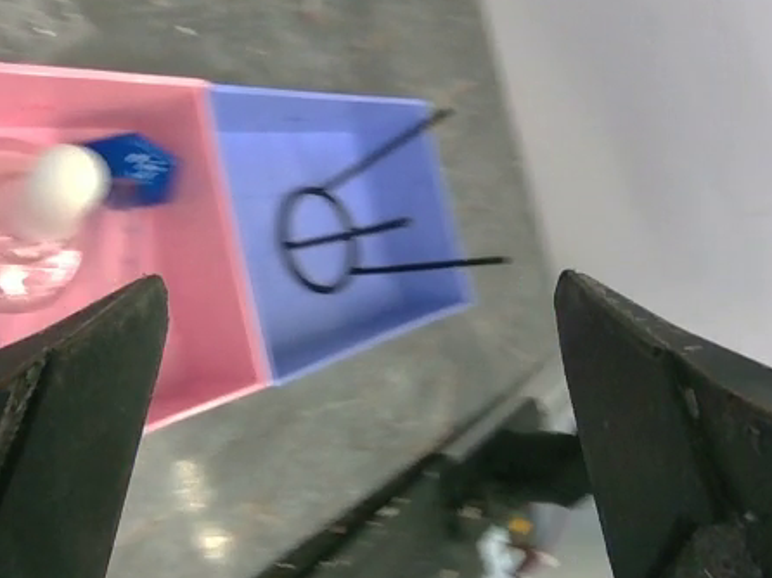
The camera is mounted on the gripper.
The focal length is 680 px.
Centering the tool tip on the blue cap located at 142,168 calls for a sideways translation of 115 mm to the left.
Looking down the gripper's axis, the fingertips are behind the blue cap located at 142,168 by 158 mm.
